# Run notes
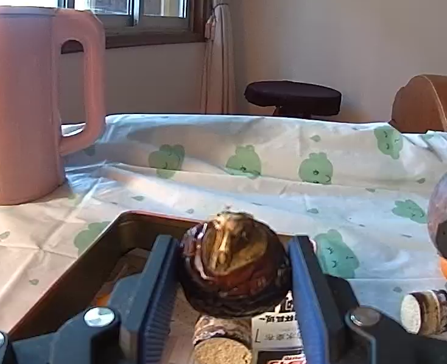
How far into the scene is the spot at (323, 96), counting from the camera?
Estimated at 2.068 m.
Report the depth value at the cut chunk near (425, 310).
Close to 0.211 m.
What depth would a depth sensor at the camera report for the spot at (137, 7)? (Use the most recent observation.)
I'd estimate 1.749 m.
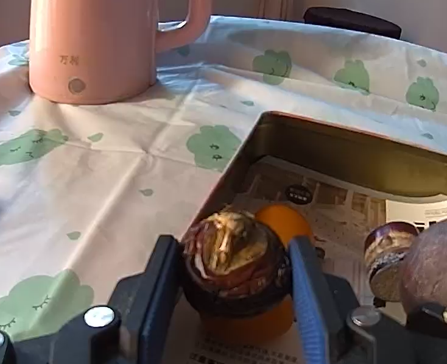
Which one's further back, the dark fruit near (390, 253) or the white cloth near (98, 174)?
Farther: the white cloth
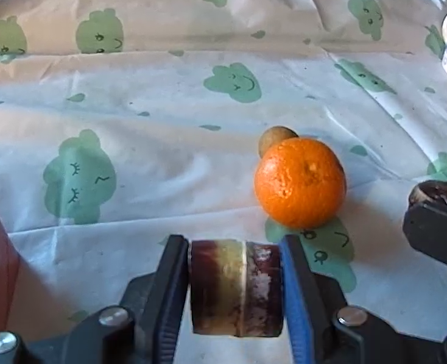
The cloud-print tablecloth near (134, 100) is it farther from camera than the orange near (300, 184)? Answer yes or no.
yes
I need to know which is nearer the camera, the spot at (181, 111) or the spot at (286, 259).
Closer: the spot at (286, 259)
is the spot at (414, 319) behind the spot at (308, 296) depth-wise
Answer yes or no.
yes
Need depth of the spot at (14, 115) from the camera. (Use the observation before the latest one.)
0.305 m, roughly.
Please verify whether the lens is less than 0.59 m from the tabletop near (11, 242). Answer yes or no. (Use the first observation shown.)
yes
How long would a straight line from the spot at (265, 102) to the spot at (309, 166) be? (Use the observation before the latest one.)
Roughly 0.123 m in a straight line.
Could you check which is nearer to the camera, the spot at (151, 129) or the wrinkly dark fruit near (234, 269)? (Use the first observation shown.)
The wrinkly dark fruit near (234, 269) is in front.
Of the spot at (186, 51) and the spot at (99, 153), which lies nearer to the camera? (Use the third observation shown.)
The spot at (99, 153) sits closer.
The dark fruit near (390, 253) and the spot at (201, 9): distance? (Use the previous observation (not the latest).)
My estimate is 0.304 m.
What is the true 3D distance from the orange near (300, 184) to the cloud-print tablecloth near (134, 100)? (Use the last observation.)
I get 0.148 m.
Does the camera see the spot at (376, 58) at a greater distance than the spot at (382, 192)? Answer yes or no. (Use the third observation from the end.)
yes
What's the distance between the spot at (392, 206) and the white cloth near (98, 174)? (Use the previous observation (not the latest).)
They're about 0.204 m apart.
